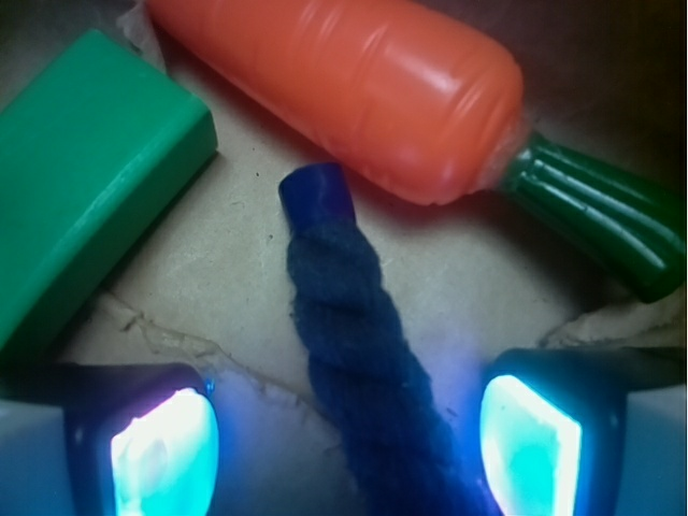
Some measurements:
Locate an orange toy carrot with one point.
(355,87)
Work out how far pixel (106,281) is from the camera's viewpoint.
6.8 cm
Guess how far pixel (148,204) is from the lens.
6.1 cm
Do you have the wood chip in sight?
no
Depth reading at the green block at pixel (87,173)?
5.3 cm
